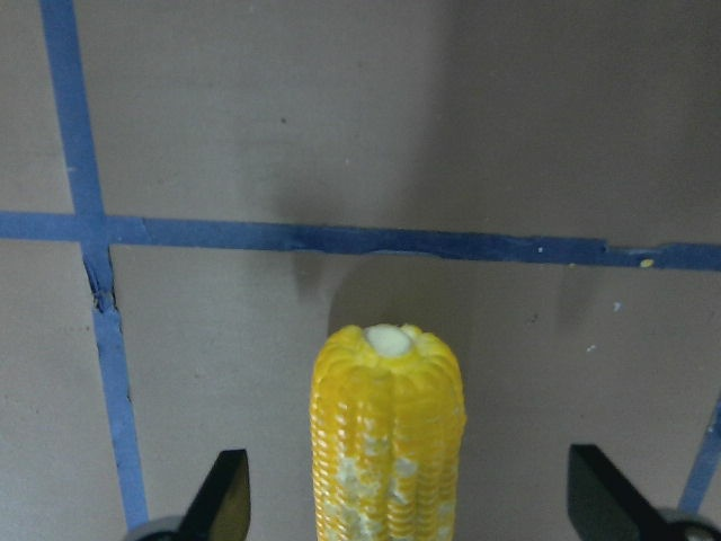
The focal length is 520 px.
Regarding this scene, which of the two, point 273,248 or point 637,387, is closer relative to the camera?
point 273,248

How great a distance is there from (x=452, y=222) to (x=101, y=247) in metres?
0.12

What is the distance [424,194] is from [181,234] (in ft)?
0.27

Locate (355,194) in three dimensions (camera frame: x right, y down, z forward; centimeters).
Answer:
(-0.3, -2.6, 17.3)

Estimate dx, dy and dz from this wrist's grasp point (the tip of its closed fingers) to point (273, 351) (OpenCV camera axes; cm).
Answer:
(-4.6, -2.8, 3.6)

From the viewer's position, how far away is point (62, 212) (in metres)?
0.17

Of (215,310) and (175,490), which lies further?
(175,490)

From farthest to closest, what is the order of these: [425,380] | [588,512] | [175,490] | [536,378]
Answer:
[175,490] > [536,378] > [425,380] > [588,512]

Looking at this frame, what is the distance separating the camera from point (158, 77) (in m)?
0.16

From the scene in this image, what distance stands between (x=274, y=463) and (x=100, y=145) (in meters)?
0.14

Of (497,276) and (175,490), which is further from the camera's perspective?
(175,490)

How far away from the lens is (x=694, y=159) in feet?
0.56

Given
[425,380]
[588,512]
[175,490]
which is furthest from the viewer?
[175,490]

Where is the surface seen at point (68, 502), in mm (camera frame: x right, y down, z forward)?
(-128, 99, 225)

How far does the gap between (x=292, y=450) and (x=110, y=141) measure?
134 millimetres

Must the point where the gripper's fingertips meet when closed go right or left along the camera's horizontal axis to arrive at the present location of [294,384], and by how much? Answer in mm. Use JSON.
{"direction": "left", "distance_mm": 39}

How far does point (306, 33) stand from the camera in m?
0.15

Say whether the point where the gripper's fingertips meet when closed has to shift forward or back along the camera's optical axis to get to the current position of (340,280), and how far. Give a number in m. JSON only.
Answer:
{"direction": "forward", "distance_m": 0.025}

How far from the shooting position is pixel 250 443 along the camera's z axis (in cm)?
21.3

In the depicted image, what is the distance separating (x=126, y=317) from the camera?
190 millimetres

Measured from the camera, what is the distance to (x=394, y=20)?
154 mm

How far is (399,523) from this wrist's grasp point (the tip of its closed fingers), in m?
0.02

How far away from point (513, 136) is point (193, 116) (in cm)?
10.1

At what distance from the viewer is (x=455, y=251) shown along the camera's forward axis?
18.1 cm

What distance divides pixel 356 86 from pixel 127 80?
0.07 metres

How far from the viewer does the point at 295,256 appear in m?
0.18

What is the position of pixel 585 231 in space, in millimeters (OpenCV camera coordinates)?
(76, -14, 179)
